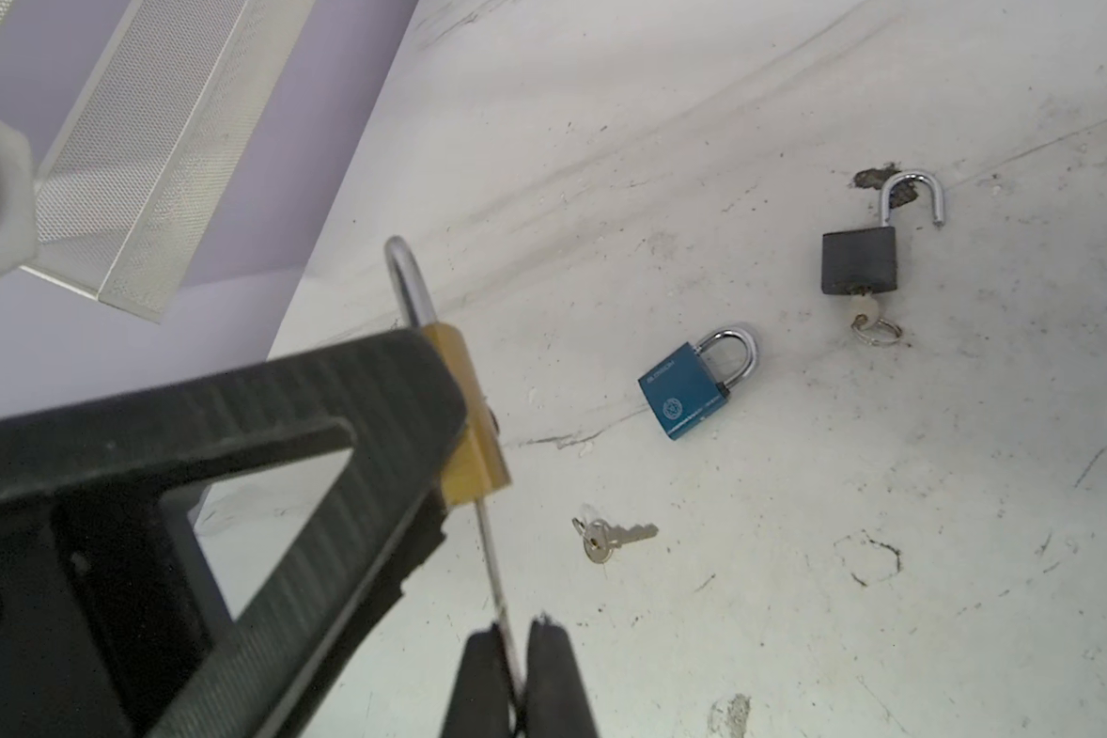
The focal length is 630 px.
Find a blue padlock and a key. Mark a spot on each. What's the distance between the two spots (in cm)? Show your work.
Blue padlock: at (682, 389), depth ≈ 33.1 cm
Key: at (607, 538), depth ≈ 34.0 cm
Gap across the image ≈ 8.5 cm
Depth gap = 34.0 - 33.1 = 0.9 cm
Distance = √(gap across the image² + depth gap²) = √(8.5² + 0.9²) = 8.5 cm
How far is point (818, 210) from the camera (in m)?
0.34
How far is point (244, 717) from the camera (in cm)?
7.4
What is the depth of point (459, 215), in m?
0.53
